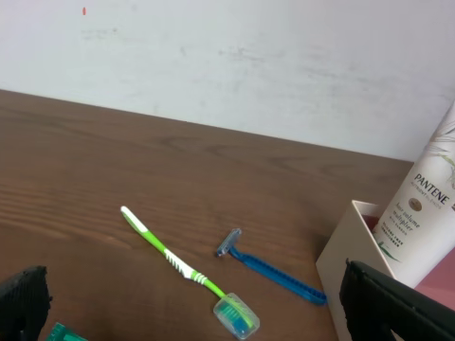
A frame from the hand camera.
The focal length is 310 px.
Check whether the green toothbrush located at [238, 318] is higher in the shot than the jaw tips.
No.
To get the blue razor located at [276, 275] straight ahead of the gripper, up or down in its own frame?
For pointing at the blue razor located at [276, 275], the required vertical shift in gripper coordinates is down.
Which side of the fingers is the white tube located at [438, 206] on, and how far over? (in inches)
Best guess: 7.3 inches right.
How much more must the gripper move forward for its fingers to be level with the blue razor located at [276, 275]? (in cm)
16.6 centimetres from the fingertips.
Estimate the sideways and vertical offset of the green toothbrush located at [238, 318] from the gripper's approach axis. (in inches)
It's 1.6 inches right and 6.0 inches down in the gripper's frame.
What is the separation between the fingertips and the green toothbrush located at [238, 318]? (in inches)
Roughly 7.5 inches.
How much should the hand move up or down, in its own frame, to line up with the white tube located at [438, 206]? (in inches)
The up/down move of the end effector in its own frame that lines it up with the white tube located at [438, 206] is 2.1 inches down.
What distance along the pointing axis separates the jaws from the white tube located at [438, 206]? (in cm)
About 12.2 centimetres along the axis.
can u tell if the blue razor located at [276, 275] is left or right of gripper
From what I can see, right.
